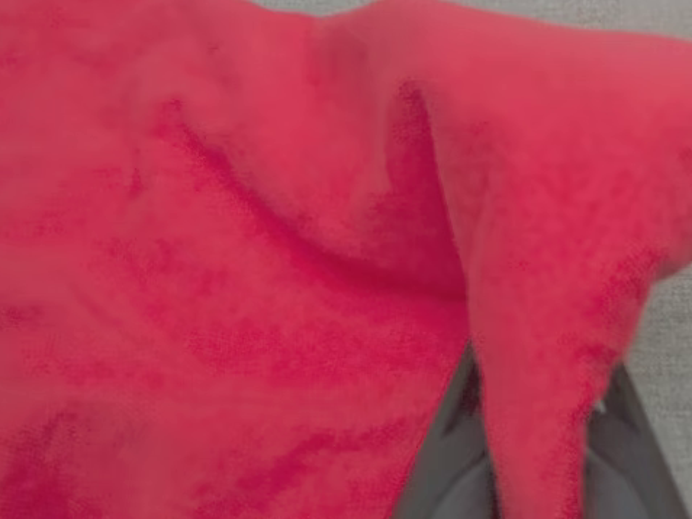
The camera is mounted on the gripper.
### Which has the larger distance to the camera, the red cloth at (110, 261) or the surface at (74, 77)?
The surface at (74, 77).

### Of the surface at (242, 113) and the surface at (263, 395), which has the smaller depth?
The surface at (263, 395).

### checking depth order, the surface at (3, 5) or the surface at (256, 167) nearer the camera?
The surface at (256, 167).

### What is the distance between the camera and the surface at (195, 261)?
156 mm.

### Report the depth value at the surface at (124, 215).
167 mm.

### Between the surface at (195, 261) and the red cloth at (110, 261), how far is it?
18 mm.

### Please give distance of the surface at (242, 113) from the surface at (74, 77).
57 mm.

